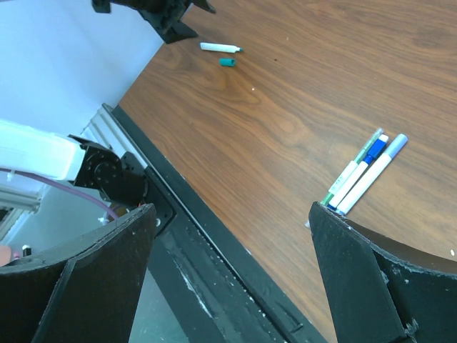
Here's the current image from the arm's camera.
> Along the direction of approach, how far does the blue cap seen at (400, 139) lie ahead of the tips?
~0.163 meters
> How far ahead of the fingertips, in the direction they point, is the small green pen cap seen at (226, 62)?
~0.408 meters
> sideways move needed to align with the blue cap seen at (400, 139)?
right by 0.199 meters
